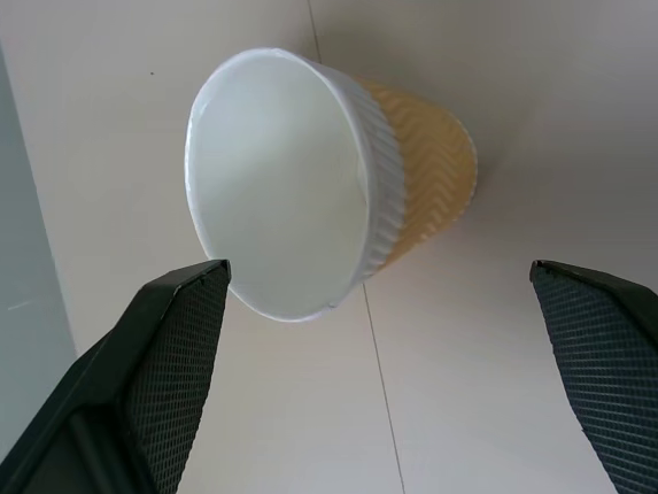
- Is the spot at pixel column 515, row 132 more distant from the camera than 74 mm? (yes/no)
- yes
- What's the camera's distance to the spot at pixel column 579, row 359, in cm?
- Close to 8.6 cm.
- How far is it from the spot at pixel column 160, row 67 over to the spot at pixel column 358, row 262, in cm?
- That's roughly 25.6 cm.
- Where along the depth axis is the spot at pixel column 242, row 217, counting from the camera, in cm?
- Looks like 16.9 cm.
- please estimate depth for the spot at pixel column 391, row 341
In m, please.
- 0.236 m, roughly.
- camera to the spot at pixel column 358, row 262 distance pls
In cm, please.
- Somewhere near 12.7 cm.
